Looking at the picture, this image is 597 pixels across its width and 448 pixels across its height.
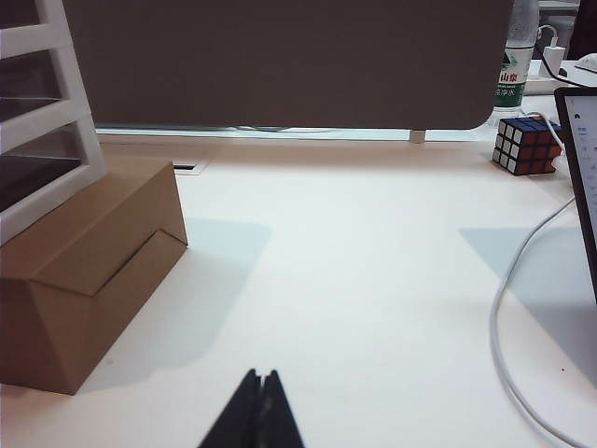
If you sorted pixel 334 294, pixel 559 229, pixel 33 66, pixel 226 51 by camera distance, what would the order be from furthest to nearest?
1. pixel 226 51
2. pixel 559 229
3. pixel 334 294
4. pixel 33 66

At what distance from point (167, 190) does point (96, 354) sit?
5.48 inches

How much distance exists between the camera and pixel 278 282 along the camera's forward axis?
0.370 metres

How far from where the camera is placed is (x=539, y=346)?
304 millimetres

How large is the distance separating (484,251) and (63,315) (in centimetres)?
35.4

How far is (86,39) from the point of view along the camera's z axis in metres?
0.624

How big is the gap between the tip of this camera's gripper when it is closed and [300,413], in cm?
18.2

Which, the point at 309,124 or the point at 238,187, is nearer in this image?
the point at 238,187

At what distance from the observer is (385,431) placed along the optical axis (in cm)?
24.9

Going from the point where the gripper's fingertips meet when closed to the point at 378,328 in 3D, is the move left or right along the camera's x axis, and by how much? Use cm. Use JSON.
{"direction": "right", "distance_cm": 6.5}

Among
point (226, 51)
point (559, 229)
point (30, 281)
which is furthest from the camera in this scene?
point (226, 51)

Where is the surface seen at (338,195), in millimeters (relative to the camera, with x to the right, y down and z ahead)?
(42, -33, 515)

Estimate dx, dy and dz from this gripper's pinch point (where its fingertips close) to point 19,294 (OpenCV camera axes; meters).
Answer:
(-0.146, 0.002, 0.136)

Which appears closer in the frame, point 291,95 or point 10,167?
point 10,167

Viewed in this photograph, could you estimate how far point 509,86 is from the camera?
2.249ft

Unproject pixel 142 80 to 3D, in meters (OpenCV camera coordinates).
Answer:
(-0.246, -0.216, 0.650)

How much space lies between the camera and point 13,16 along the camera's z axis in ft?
0.823

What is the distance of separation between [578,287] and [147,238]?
0.360 m

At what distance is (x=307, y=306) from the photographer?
34.3 centimetres

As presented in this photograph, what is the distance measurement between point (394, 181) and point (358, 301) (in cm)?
24.4

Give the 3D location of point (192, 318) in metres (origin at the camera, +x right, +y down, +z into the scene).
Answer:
(-0.087, 0.075, 0.332)

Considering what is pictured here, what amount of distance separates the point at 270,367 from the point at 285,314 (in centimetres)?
5.3

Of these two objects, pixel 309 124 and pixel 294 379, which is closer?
pixel 294 379

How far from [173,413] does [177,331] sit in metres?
0.070

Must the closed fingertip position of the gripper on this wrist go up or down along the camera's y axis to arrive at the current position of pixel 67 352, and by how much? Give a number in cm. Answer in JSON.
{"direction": "down", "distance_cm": 4.2}

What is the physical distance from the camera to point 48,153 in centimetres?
29.9

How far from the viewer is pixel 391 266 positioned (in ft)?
1.276
